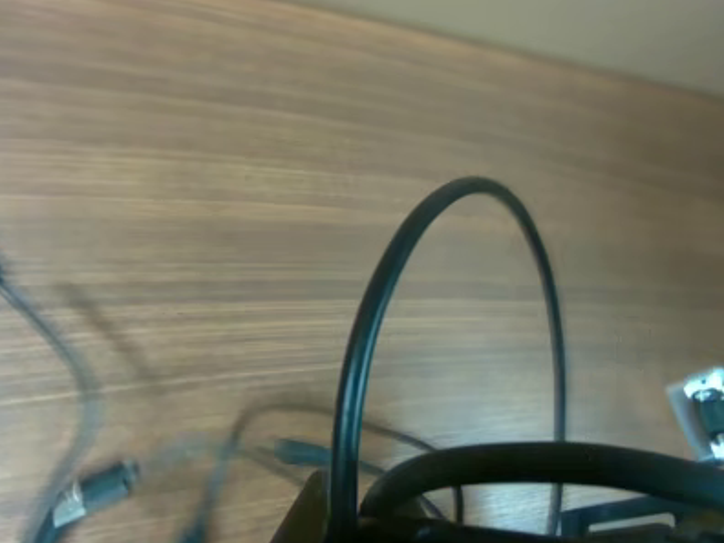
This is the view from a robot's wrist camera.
straight-line distance point (205, 90) to point (264, 39) (millimetres): 64
extra camera distance point (457, 79) compared to point (271, 112) (millimetres): 87
point (298, 377) observed depth (millimetres): 347
depth reading for point (95, 503) (millimetres): 282
range to point (205, 90) (millimetres): 385
